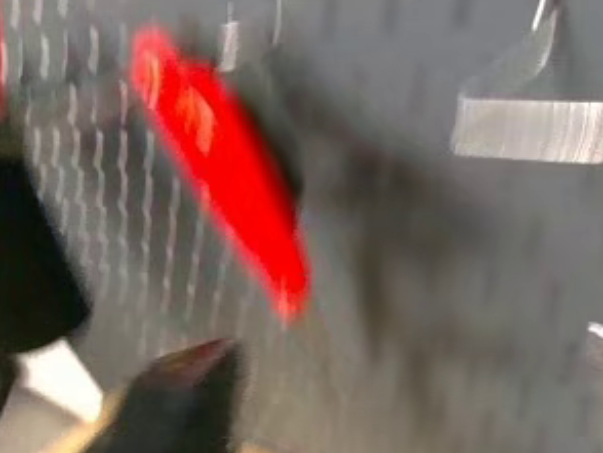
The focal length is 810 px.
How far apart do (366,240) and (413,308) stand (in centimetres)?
3.2

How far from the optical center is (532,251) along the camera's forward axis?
243 mm

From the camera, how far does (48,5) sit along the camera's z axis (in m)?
0.346

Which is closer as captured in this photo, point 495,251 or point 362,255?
point 495,251

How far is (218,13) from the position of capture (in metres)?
0.278

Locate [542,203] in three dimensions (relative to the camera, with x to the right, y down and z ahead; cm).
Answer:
(6.9, -0.6, 22.9)

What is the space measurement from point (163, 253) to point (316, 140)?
0.171 metres

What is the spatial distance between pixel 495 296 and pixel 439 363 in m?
0.057

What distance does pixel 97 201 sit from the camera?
43.6 cm

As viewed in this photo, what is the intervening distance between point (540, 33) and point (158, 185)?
22.2 cm

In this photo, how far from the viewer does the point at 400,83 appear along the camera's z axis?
0.238 meters

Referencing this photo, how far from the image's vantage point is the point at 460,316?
0.941 feet

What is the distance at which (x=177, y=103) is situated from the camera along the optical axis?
238 mm

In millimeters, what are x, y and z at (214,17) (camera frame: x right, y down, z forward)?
(-29, -69, 280)

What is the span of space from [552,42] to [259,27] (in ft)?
0.341

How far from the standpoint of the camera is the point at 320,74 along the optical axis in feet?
0.851

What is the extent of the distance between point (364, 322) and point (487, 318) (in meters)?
0.068

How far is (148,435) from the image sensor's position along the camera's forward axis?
75 millimetres

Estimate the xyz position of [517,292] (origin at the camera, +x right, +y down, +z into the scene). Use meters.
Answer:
(0.070, 0.021, 0.258)
